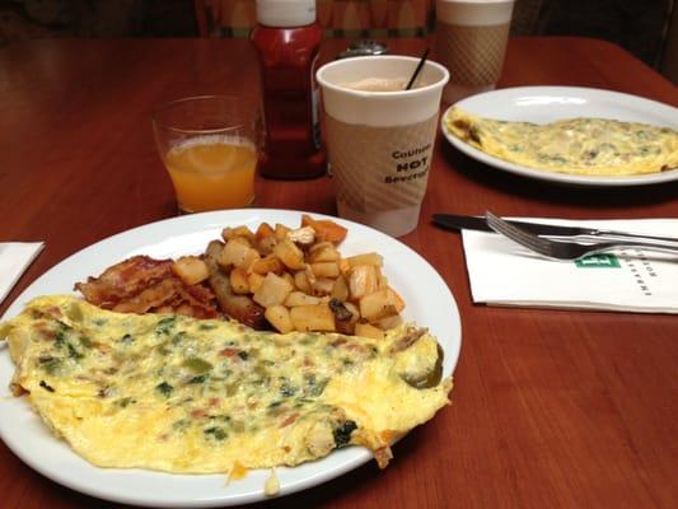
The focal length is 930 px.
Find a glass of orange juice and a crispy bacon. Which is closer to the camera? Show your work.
Glass of orange juice: pixel (209, 150), depth: about 65.4 cm
Crispy bacon: pixel (148, 289), depth: about 55.2 cm
Compare the depths: 55.2 < 65.4
Closer: crispy bacon
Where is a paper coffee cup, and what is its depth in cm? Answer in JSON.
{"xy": [380, 139], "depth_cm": 59.5}
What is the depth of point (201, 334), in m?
0.502
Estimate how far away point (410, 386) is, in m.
0.463
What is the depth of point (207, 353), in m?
0.490
